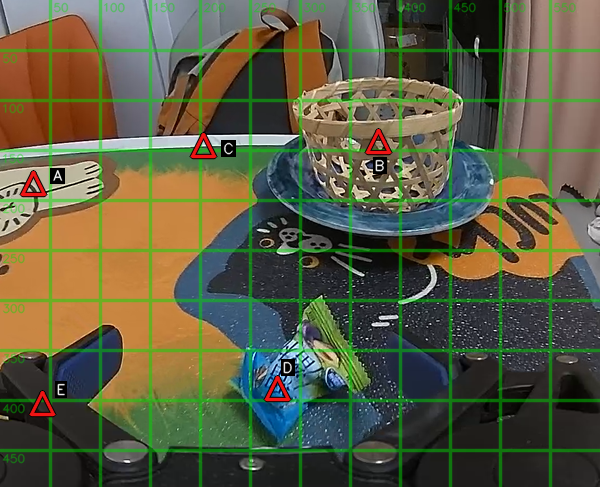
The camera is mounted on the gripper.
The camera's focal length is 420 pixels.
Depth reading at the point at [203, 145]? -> 42.0 cm.
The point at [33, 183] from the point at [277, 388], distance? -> 37.9 cm.
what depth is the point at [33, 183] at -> 39.3 cm.
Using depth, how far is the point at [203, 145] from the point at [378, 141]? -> 24.2 cm.
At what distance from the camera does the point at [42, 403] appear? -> 6.3 cm.
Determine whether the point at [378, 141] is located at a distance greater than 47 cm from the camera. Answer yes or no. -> No.
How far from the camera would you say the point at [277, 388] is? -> 17.0 cm.
